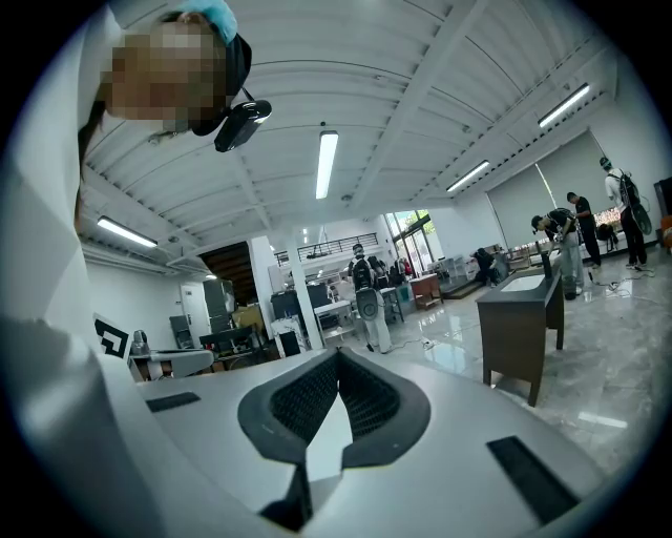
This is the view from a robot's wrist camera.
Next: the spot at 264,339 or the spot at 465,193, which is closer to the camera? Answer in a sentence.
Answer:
Looking at the spot at 264,339 and the spot at 465,193, what sits nearer the lens is the spot at 264,339.
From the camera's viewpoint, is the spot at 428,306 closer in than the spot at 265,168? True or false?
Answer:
False
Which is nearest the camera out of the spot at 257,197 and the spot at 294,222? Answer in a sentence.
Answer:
Of the spot at 257,197 and the spot at 294,222, nearest the camera position is the spot at 257,197.
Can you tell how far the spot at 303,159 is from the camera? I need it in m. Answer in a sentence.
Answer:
The distance between the lens and the spot at 303,159 is 1.89 m.
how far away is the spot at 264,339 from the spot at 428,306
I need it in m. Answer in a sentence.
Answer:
As the crow flies, the spot at 428,306 to the spot at 264,339 is 3.90 m.
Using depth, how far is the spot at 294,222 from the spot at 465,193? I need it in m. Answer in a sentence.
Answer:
Between the spot at 294,222 and the spot at 465,193, the distance is 4.78 m.
